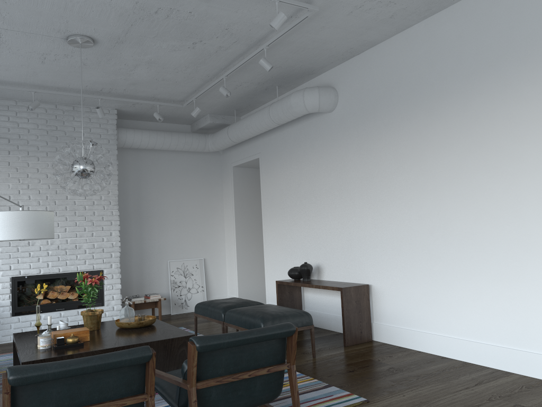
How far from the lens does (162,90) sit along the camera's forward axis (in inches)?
249

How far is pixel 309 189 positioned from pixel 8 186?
13.1 ft

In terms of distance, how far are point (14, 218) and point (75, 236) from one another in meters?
3.52

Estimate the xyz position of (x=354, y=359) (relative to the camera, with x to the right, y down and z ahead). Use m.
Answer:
(0.79, 1.48, 4.45)

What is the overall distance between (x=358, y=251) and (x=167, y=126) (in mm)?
4265

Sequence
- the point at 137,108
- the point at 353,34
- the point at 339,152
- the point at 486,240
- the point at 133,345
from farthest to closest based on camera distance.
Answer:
the point at 137,108
the point at 339,152
the point at 353,34
the point at 486,240
the point at 133,345

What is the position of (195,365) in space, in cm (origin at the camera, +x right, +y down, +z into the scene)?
(-39, 83, 242)

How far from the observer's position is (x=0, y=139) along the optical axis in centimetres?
621

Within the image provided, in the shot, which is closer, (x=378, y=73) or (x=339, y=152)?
(x=378, y=73)

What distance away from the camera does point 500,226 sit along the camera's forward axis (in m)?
3.91

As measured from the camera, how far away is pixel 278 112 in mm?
6066

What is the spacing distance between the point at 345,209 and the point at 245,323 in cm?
188

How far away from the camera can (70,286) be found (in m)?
6.51

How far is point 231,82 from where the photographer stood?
20.1ft

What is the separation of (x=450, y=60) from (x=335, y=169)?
1893 mm

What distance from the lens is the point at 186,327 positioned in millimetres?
6542

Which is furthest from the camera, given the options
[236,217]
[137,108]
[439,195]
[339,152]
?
[236,217]

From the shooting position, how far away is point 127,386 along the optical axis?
2296 mm

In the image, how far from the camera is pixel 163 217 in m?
7.88

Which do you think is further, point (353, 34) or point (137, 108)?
point (137, 108)

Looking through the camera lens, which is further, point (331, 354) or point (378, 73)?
point (378, 73)

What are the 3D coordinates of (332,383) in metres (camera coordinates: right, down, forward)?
(0.50, 1.44, 3.77)

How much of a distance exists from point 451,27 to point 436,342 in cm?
293
